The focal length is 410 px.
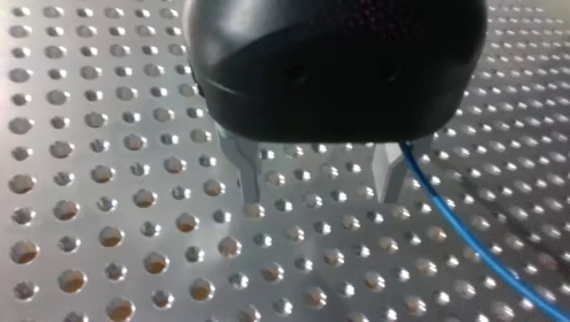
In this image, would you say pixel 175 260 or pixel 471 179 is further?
pixel 471 179

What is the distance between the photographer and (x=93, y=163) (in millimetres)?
170

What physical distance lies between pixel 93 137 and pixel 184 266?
70 millimetres

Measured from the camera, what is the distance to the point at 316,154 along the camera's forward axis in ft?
0.67

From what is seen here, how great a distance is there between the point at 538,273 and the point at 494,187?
4.9 cm

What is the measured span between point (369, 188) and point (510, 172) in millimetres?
93

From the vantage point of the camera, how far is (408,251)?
189mm

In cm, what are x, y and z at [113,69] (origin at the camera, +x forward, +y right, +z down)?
(19.7, -8.5, -5.1)

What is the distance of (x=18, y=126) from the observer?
0.557ft

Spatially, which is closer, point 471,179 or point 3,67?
point 3,67

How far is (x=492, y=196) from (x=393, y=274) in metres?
0.08

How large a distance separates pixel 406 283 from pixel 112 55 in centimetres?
17.6

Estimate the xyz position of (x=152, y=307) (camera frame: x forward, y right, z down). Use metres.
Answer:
(0.147, -0.049, 0.048)

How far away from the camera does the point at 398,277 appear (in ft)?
0.59

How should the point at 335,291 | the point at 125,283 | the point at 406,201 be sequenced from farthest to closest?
the point at 406,201 > the point at 335,291 > the point at 125,283

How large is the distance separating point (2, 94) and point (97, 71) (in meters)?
0.04

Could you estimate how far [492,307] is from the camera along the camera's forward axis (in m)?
0.18

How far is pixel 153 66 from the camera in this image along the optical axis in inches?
8.10

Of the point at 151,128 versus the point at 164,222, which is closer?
the point at 164,222

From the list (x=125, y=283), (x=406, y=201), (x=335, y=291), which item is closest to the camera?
(x=125, y=283)

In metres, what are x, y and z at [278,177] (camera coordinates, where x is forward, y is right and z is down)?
(0.191, -0.005, 0.002)

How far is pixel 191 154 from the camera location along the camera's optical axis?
0.604ft

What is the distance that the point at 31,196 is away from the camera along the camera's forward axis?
0.511 ft
